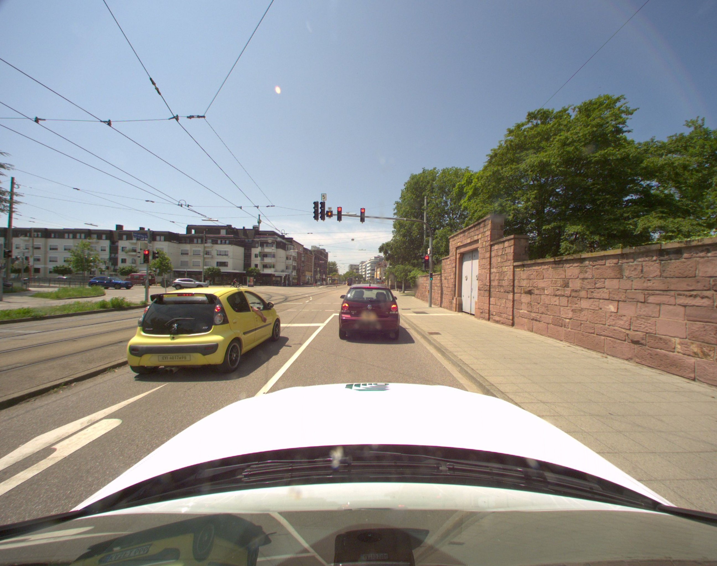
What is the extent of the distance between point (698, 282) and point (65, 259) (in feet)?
317

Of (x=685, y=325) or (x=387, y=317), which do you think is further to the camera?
(x=387, y=317)

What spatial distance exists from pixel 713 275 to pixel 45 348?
11847 millimetres

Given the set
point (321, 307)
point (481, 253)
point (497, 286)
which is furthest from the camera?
point (321, 307)

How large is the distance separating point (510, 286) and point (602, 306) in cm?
319

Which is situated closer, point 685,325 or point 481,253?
point 685,325

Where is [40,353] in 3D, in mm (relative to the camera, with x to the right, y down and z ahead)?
(-6470, 1432, 5369)

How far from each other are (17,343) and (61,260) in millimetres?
86081

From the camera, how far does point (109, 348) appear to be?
5862 millimetres

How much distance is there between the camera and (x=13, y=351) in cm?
546

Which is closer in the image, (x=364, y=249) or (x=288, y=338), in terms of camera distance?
(x=288, y=338)

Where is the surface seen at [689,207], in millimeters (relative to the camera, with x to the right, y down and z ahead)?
(17054, -3824, 14046)

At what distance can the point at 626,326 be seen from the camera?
15.5ft

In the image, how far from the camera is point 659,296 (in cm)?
419

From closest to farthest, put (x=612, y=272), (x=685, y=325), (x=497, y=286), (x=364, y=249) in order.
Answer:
(x=685, y=325) < (x=612, y=272) < (x=497, y=286) < (x=364, y=249)

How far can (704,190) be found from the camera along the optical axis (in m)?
14.1

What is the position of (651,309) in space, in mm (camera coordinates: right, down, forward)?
(4635, 449, 4317)

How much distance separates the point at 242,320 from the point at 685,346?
697cm

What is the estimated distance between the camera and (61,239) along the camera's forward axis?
63583 mm

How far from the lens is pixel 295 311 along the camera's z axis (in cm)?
1342

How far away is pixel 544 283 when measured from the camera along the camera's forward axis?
6.90m

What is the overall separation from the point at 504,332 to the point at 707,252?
13.7 feet

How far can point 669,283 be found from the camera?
13.3ft
